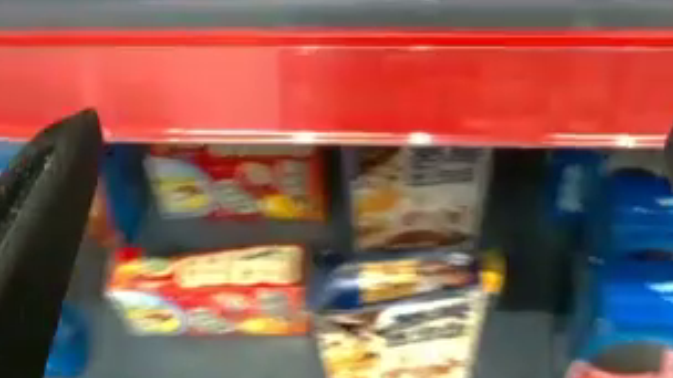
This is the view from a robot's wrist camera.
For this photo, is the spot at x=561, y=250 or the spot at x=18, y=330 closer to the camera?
The spot at x=18, y=330
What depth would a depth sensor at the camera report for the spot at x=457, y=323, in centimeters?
47.8 centimetres
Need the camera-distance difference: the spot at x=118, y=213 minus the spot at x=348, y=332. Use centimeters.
15.9 centimetres
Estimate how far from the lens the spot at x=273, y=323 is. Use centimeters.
57.7 centimetres
